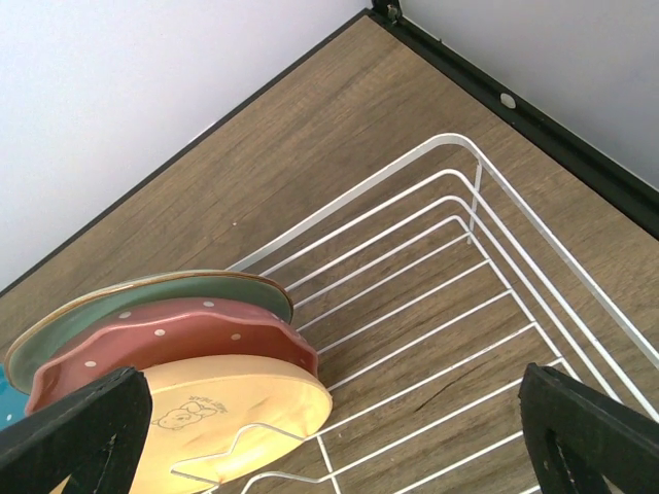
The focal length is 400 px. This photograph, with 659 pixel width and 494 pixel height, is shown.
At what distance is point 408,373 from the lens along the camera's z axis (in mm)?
341

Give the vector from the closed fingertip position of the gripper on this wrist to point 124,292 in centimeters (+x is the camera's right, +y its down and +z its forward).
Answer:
(-11.8, -0.8, 13.3)

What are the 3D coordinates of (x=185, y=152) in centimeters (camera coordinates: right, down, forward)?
(-21.3, -14.2, 60.2)

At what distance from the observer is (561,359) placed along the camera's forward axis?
11.60 inches

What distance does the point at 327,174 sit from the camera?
0.462m

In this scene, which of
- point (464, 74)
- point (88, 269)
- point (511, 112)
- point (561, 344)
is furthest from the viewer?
point (88, 269)

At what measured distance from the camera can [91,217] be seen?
0.620 metres

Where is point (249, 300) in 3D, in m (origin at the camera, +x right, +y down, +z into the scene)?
(-0.054, 0.037, 0.280)

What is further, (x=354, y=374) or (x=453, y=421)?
(x=354, y=374)

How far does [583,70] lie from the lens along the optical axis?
353mm

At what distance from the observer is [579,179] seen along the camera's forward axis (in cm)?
35.3

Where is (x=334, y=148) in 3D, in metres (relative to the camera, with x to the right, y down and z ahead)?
(0.008, -0.116, 0.475)

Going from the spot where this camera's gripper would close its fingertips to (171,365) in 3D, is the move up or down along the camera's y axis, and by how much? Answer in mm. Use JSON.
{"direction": "down", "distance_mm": 28}

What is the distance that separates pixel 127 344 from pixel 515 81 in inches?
18.16

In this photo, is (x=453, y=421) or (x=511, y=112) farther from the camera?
(x=511, y=112)

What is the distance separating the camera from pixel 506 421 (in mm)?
300

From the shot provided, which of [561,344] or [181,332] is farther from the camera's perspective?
[561,344]

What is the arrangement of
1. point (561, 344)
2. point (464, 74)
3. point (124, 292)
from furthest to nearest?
point (464, 74)
point (561, 344)
point (124, 292)

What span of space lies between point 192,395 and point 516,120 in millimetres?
427

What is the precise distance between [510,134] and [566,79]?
0.225 ft

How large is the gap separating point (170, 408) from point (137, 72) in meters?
0.429

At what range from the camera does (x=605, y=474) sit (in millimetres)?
66

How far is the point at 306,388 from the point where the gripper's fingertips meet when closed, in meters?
0.176

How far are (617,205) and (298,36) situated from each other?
0.456m

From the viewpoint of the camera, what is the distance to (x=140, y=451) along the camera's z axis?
3.65 inches

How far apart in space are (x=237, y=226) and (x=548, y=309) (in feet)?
1.105

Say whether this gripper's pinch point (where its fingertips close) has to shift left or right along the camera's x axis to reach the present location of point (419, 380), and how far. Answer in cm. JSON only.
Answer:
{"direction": "right", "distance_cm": 7.5}
